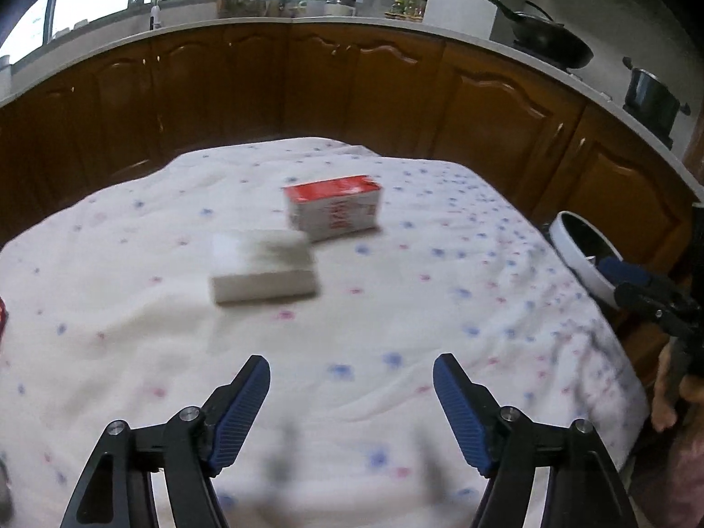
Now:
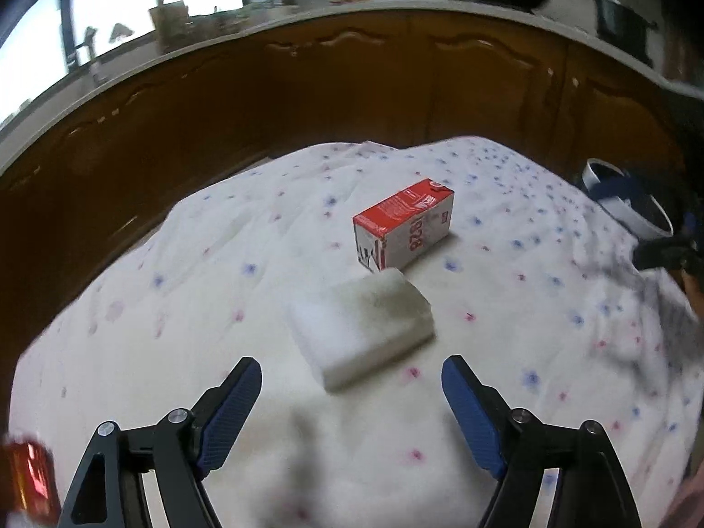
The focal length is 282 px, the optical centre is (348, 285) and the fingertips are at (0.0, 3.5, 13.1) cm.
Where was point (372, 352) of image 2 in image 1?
[250, 281]
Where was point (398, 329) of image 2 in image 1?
[277, 270]
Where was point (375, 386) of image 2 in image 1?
[252, 313]
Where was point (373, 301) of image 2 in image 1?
[271, 246]
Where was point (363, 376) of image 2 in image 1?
[245, 301]
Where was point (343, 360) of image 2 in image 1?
[225, 277]
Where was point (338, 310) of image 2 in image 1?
[242, 244]
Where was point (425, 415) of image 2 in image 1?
[281, 349]
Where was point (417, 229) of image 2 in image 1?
[339, 211]
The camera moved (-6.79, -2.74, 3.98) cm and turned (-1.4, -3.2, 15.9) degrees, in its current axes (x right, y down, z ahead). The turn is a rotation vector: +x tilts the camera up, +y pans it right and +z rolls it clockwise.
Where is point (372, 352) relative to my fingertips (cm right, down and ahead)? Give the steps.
Same point in image 1: (250, 281)
Lens distortion: small
Without the rotation = (250, 281) rotated by (1.4, 3.2, -15.9) degrees = (269, 299)
Parallax in x = 269 - 372 = -103 px
Pixels from centre = 269 - 348 = -79 px
Depth = (focal length * move right - pixels from centre * move ahead) / parallax = (282 * (-6.79) - (-79) * 3.98) / (-103) = (-1914.78 - (-314.42)) / (-103) = -1600.36 / (-103) = 15.5 cm
Right of the camera = (x - centre x) * depth / focal length = (372 - 348) * 15.5 / 282 = 1.3 cm
Down from the camera = (y - centre y) * depth / focal length = (352 - 285) * 15.5 / 282 = 3.7 cm
Offset = (right, down, depth) - fingertips = (1.3, 3.7, 15.5) - (0.0, 3.5, 13.1) = (1.3, 0.2, 2.4) cm
Between the fingers? no
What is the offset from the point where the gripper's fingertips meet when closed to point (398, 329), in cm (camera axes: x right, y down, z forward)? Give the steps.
Same point in image 1: (277, 270)
Lens distortion: small
Without the rotation = (277, 270) rotated by (1.4, 3.2, -15.9) degrees = (291, 281)
Parallax in x = 291 - 398 = -107 px
Pixels from centre = 291 - 348 = -57 px
Depth = (focal length * move right - pixels from centre * move ahead) / parallax = (282 * (-6.79) - (-57) * 3.98) / (-107) = (-1914.78 - (-226.86)) / (-107) = -1687.92 / (-107) = 15.8 cm
Right of the camera = (x - centre x) * depth / focal length = (398 - 348) * 15.8 / 282 = 2.8 cm
Down from the camera = (y - centre y) * depth / focal length = (329 - 285) * 15.8 / 282 = 2.5 cm
Offset = (right, down, depth) - fingertips = (2.8, 2.5, 15.8) - (0.0, 3.5, 13.1) = (2.8, -1.0, 2.7) cm
Between the fingers? no
